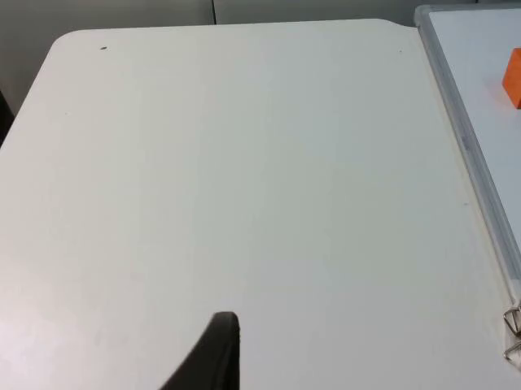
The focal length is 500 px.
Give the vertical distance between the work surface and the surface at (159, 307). ~0.0 cm
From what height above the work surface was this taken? ~39.0 cm
